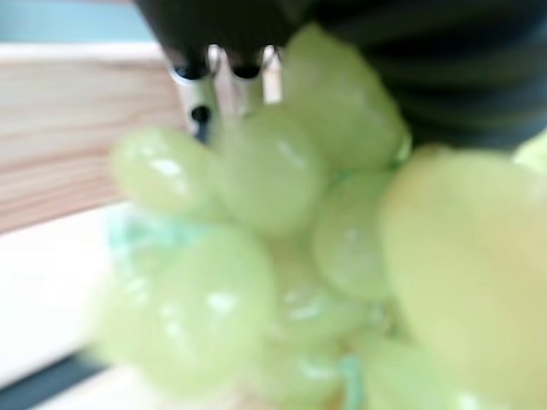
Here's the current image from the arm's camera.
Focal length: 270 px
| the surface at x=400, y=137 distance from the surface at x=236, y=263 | 2.4 inches |
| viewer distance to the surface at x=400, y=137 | 2.8 inches |
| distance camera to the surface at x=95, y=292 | 4.9 inches |
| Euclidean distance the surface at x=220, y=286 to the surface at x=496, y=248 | 2.9 inches |
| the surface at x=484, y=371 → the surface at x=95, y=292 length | 5.7 inches |
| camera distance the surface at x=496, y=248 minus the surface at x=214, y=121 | -2.2 inches |
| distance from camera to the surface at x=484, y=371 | 2.4 inches |
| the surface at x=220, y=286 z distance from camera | 3.5 inches |
